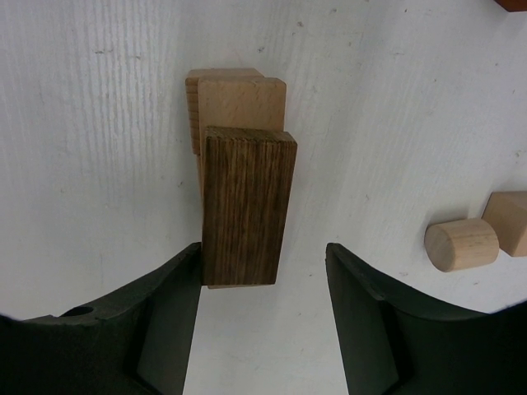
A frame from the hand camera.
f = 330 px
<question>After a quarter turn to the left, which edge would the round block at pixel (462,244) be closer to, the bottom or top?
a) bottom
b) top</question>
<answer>b)</answer>
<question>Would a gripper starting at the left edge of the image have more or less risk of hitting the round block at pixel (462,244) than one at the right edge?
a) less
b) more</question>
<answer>a)</answer>
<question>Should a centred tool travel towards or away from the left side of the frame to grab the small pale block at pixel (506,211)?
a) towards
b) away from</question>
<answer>b)</answer>
